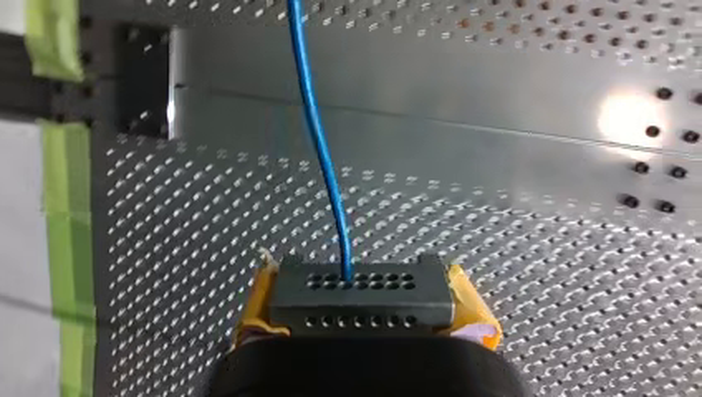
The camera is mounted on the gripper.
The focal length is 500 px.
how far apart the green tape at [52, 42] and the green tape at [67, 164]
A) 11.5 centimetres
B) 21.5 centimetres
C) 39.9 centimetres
A

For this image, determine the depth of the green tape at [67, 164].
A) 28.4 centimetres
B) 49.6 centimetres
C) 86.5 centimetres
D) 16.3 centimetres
B

